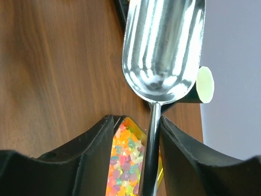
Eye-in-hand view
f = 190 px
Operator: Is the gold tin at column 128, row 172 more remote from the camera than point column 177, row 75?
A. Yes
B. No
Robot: A
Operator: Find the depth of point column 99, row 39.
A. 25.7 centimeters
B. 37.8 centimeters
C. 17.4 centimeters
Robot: B
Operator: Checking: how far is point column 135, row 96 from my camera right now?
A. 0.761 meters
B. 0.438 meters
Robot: B
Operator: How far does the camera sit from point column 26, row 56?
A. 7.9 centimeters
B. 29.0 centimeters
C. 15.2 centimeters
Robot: B
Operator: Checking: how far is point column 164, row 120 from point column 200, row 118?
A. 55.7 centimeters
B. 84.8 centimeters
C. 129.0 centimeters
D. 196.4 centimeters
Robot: A
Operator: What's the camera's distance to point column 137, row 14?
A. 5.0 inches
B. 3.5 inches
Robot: A
